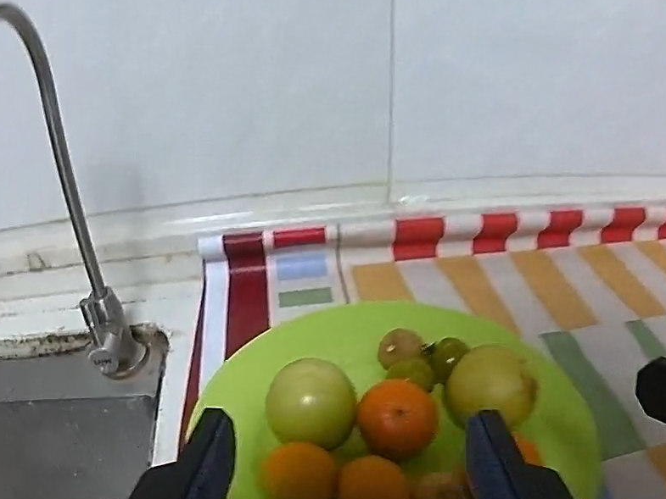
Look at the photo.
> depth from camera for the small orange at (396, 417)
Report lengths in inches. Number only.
9.7
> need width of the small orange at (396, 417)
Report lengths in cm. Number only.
4.1
